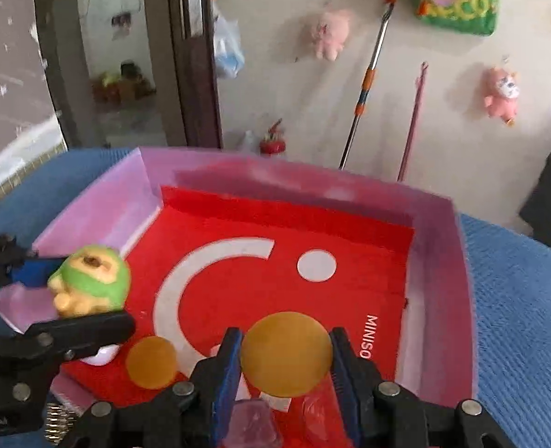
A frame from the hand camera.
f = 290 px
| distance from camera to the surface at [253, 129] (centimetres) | 135.1 |
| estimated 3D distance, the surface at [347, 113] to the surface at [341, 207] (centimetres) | 103.1 |
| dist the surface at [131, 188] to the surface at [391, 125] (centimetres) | 109.5 |
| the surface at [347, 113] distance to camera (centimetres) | 111.8 |
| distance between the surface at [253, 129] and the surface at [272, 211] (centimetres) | 119.9 |
